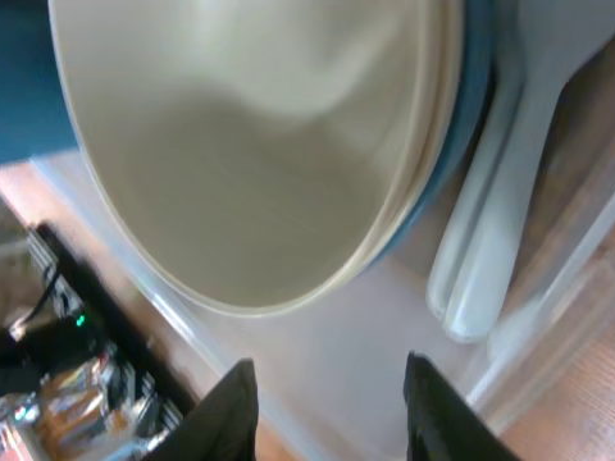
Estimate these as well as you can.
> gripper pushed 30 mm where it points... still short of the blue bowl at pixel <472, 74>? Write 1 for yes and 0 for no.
1
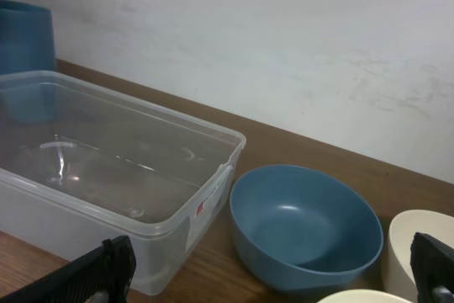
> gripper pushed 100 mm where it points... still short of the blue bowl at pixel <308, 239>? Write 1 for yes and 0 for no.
1
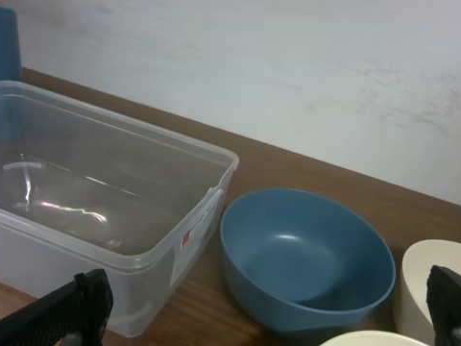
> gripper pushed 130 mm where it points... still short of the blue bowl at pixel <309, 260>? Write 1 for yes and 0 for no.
1
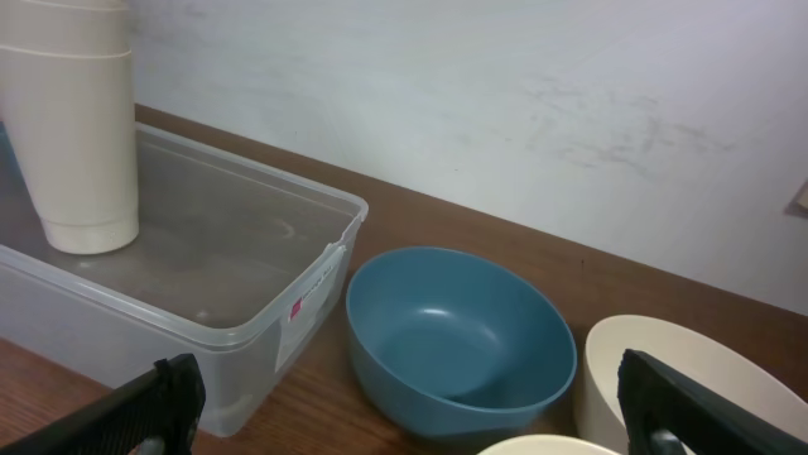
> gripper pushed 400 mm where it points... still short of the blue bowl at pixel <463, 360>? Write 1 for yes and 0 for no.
0
